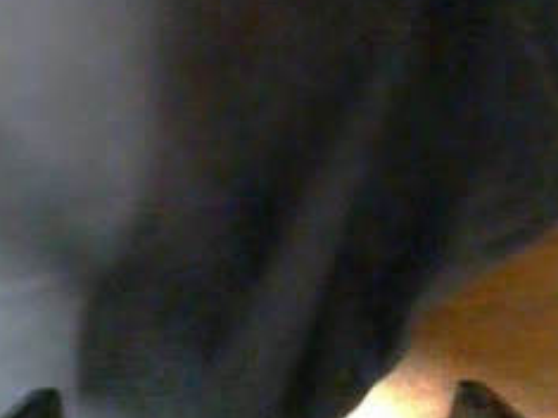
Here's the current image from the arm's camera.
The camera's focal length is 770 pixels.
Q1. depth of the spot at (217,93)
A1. around 101 mm

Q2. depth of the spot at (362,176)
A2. around 100 mm

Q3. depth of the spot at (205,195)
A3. around 104 mm

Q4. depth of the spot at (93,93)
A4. around 103 mm

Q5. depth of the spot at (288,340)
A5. around 106 mm

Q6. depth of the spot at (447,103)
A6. around 97 mm

